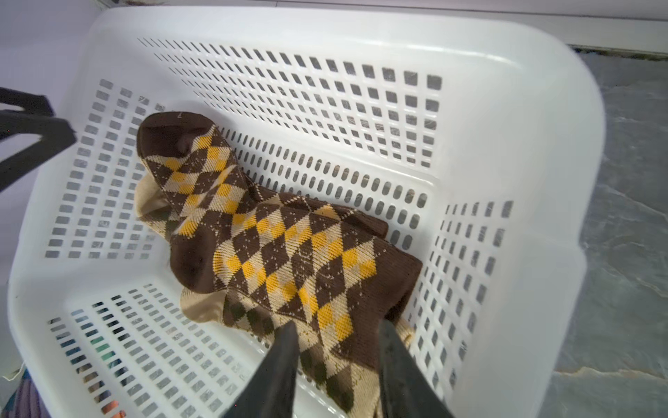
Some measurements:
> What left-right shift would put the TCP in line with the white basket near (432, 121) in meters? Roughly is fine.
0.05 m to the right
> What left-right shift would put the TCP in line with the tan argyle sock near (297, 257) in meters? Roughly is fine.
0.03 m to the left
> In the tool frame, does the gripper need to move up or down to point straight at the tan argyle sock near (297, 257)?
Down
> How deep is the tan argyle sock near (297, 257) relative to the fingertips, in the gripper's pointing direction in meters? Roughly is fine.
About 0.09 m
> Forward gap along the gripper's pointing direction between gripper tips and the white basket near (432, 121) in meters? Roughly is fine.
About 0.06 m
